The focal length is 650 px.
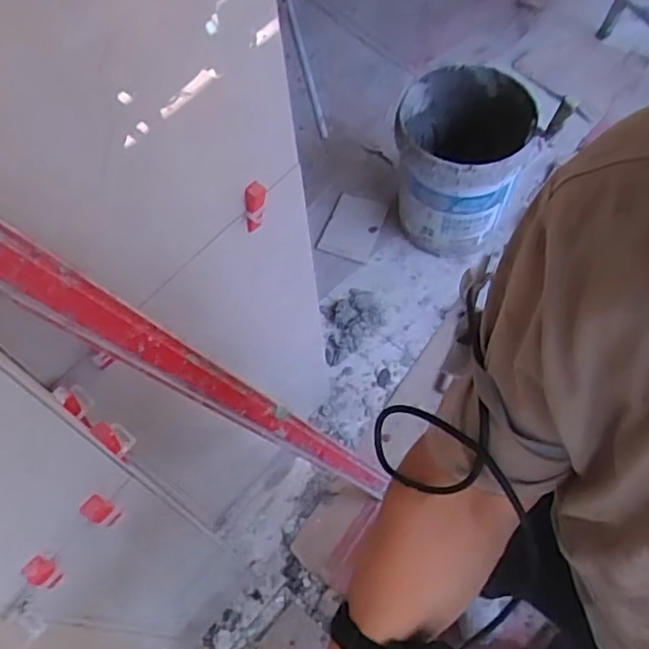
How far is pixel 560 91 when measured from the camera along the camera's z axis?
1.853m

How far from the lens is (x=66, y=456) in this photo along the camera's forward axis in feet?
1.761

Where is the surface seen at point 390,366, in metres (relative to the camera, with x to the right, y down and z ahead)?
(0.150, 0.095, 1.472)

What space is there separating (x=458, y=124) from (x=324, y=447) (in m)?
0.845

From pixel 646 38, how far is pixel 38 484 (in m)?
1.958

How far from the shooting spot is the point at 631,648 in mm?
421

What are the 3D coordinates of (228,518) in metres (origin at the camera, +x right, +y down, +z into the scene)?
(-0.194, 0.393, 1.312)

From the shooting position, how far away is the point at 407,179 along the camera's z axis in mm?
1465

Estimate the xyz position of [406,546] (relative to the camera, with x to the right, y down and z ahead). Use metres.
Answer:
(0.058, 0.156, 0.455)

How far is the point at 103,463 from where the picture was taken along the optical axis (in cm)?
58.0

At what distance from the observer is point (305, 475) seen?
1365 mm

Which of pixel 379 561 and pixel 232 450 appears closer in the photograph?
pixel 379 561

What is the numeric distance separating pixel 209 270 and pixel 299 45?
0.882 metres

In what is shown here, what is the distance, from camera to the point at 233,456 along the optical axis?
1.301 m

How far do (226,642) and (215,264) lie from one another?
73.7 cm

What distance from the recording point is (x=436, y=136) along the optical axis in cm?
147.5

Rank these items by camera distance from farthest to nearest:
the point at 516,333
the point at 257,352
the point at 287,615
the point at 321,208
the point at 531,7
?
the point at 531,7 > the point at 321,208 > the point at 257,352 > the point at 287,615 > the point at 516,333

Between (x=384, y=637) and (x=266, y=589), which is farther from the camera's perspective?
(x=266, y=589)

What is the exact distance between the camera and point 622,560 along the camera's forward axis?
0.370m

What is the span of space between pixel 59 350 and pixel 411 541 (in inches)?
16.02

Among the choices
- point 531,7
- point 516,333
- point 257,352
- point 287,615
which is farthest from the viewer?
point 531,7

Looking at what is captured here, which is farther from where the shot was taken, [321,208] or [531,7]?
[531,7]

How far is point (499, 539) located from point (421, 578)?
0.203ft
